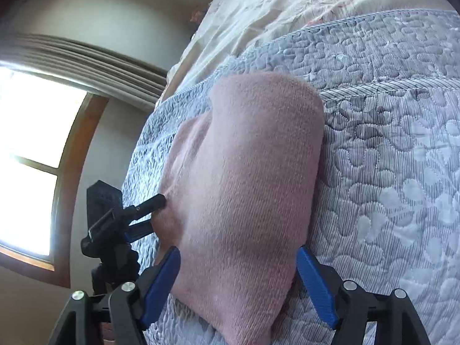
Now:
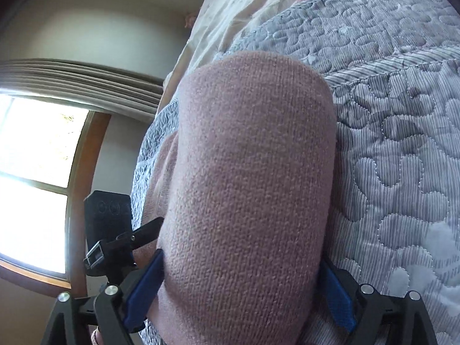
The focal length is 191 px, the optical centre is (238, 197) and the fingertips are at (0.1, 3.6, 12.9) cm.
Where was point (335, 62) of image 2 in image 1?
[329, 82]
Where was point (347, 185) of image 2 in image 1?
[328, 165]
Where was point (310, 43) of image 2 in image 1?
[312, 63]
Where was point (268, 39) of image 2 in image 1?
[279, 53]
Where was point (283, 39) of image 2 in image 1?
[291, 56]
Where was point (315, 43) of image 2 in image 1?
[316, 64]
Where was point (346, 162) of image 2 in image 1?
[329, 151]
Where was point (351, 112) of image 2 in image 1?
[335, 119]
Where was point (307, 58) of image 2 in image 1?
[309, 75]
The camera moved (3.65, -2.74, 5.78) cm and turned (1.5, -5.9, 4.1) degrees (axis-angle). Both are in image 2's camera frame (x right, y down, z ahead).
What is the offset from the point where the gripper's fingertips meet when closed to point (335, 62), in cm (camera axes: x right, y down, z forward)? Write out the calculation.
Match in image 1: (329, 82)
Lens distortion: large, but it mostly cancels out here
With the camera's turn undone = (329, 82) rotated by (-1.5, 5.9, -4.1) degrees = (344, 76)
Parallax in y = 76 - 62 = 14 px
Pixels from centre = 76 - 197 = -121 px
Depth = (focal length * move down - pixels from centre * move ahead) / parallax = (191 * (-2.74) - (-121) * 5.78) / 14 = (-523.34 - (-699.38)) / 14 = 176.04 / 14 = 12.6 cm
Right of the camera ≈ 9.0 cm
Down from the camera ≈ -12.4 cm
From the fingertips = (right, down, depth) - fingertips = (9.0, -12.4, 12.6) - (0.1, 3.6, 12.9) = (8.9, -16.0, -0.3) cm
Would closing now pinch that exact spot? no
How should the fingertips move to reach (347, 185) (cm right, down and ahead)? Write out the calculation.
Match in image 1: (328, 165)
Lens distortion: too large to triangulate
Estimated depth ≈ 11.3 cm
Right of the camera ≈ 7.3 cm
Down from the camera ≈ -0.8 cm
From the fingertips = (right, down, depth) - fingertips = (7.3, -0.8, 11.3) - (0.1, 3.6, 12.9) = (7.2, -4.4, -1.6) cm
Would closing now pinch that exact spot? no
